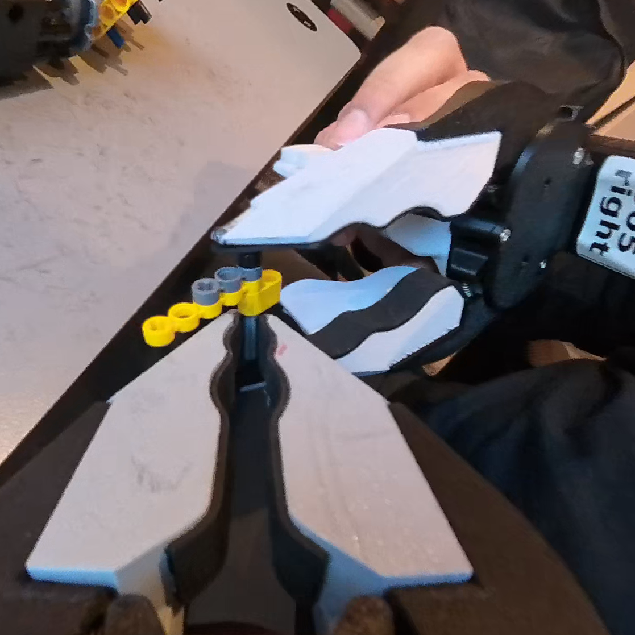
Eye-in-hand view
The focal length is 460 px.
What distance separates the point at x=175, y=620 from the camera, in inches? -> That's 3.0 in.
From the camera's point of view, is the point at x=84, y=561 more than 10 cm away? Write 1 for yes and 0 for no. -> 0
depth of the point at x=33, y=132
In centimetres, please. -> The point at x=33, y=132 sits about 15.1 cm away.
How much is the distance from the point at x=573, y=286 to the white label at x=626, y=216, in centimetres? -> Roughly 21.8 cm.
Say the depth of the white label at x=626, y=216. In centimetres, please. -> It's 19.4 cm away.
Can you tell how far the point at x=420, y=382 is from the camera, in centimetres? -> I'd say 30.1 cm.
